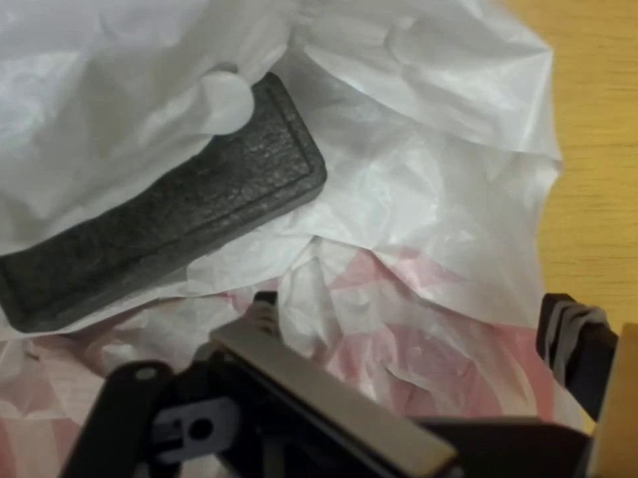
Q1. Based on this photo, what's the distance between the dark block at (x=177, y=212) and pixel (x=123, y=253)? Report lengths in cm.
A1. ~2.5 cm

Q2. Give me the depth of the dark block at (x=177, y=212). Report lengths in cm.
A2. ~18.2 cm

Q3. Do you think pixel (x=370, y=241) or pixel (x=147, y=397) is closer to the camera?
A3. pixel (x=147, y=397)

Q4. How much more remote from the camera is pixel (x=470, y=263) than pixel (x=295, y=107)? Report lengths in cm.
A4. ~4.0 cm

Q5. Based on this photo, what's the distance between pixel (x=370, y=241) and pixel (x=157, y=247)? Report lengths in cm.
A5. ~9.4 cm

Q6. Is pixel (x=123, y=253) out past 12 cm from the camera?
A6. yep

